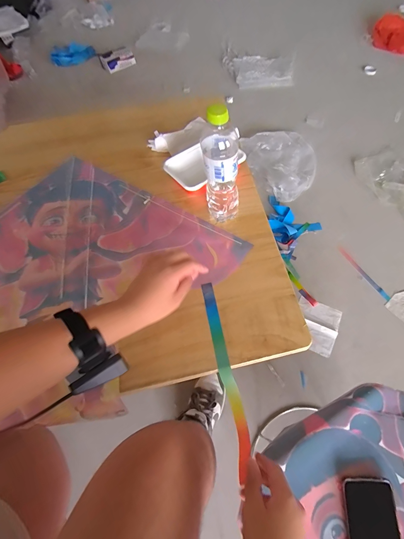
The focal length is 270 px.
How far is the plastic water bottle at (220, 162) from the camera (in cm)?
48.4
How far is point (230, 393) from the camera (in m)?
0.436
